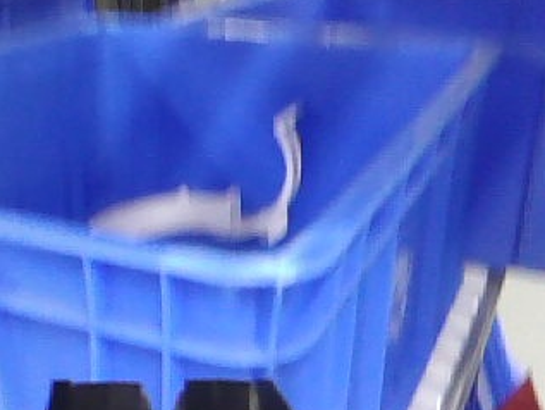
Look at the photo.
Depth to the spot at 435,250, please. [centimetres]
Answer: 51.9
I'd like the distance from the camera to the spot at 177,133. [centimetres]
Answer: 70.4
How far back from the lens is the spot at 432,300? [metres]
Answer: 0.555
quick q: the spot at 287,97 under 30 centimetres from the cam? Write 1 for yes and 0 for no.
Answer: 0
